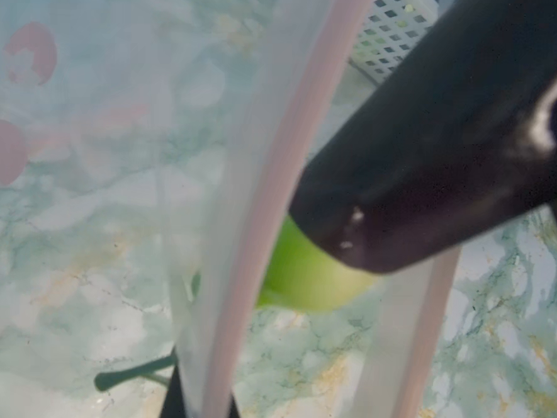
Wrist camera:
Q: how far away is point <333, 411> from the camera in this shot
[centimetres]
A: Around 32.5cm.
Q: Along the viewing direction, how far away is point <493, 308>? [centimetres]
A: Around 45.6cm.
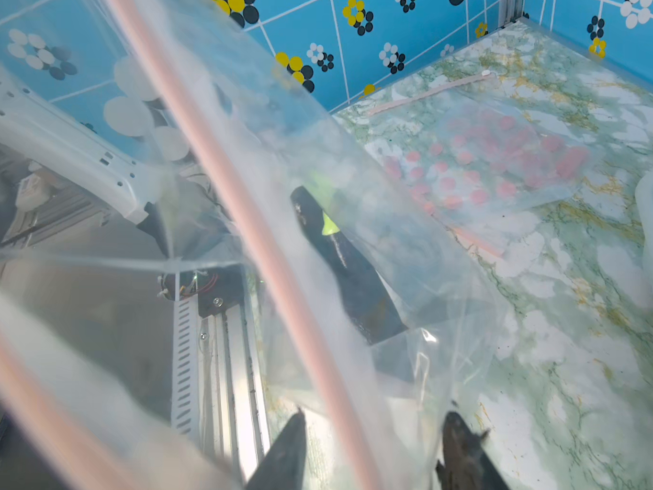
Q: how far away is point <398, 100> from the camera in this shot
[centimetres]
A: Around 64.4cm.
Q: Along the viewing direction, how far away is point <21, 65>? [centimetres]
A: Around 60.8cm.
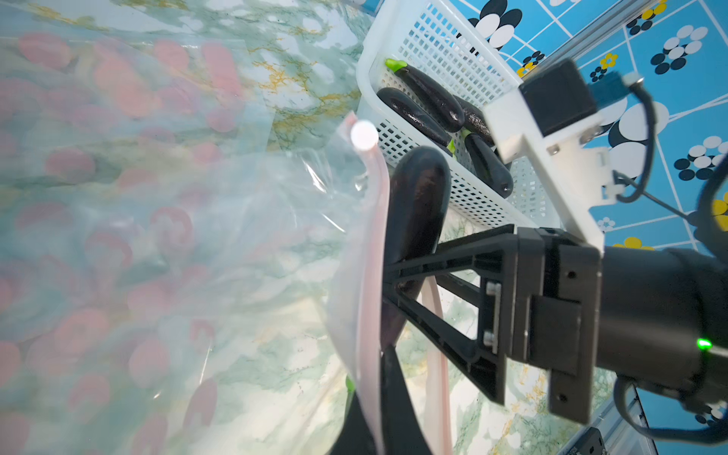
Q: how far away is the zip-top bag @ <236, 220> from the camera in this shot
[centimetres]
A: Around 25.3cm.
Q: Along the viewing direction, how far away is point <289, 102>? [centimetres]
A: Around 32.1cm.
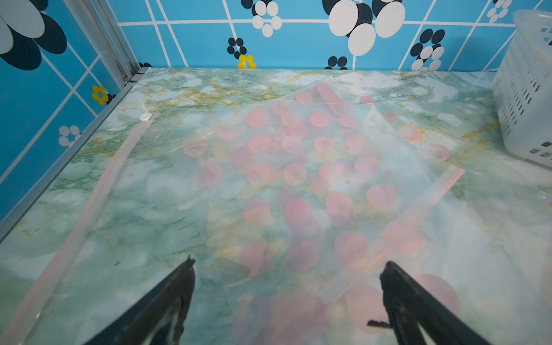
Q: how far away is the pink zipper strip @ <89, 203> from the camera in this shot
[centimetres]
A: Around 20.0cm.
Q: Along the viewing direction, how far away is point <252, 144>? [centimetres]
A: Around 25.4cm.
